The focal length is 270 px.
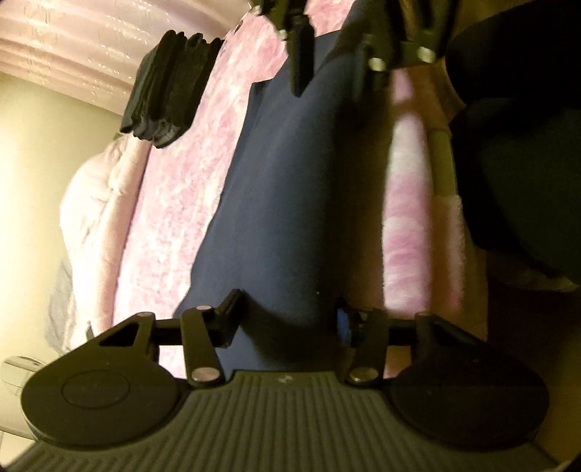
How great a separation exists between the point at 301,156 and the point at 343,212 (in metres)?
0.035

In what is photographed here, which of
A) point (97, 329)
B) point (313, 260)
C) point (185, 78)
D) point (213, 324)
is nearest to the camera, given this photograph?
point (213, 324)

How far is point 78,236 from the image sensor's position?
974 mm

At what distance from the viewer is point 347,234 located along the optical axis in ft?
0.421

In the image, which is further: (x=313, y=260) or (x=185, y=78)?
(x=185, y=78)

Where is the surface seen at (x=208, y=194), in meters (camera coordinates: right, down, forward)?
(-0.113, -0.064, 0.360)

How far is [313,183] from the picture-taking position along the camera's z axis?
0.125 meters

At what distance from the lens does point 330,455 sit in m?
0.039

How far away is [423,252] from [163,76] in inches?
27.65

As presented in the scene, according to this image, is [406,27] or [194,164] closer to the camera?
[406,27]

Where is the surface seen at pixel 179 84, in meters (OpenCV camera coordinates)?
(-0.280, -0.397, 0.564)

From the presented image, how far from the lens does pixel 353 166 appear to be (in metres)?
0.134

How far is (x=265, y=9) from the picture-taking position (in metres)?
0.137

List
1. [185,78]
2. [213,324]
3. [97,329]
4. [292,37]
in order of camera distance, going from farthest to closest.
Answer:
[97,329] > [185,78] > [292,37] > [213,324]

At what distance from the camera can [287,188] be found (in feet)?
0.415

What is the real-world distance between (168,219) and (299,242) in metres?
0.441

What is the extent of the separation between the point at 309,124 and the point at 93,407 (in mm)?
147

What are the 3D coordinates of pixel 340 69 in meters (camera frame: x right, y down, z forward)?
(0.030, -0.102, 0.137)

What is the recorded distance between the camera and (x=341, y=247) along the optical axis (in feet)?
0.409

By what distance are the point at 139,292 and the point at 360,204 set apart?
1.902 feet

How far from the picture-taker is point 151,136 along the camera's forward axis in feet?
2.136

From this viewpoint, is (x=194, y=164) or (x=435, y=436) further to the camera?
(x=194, y=164)
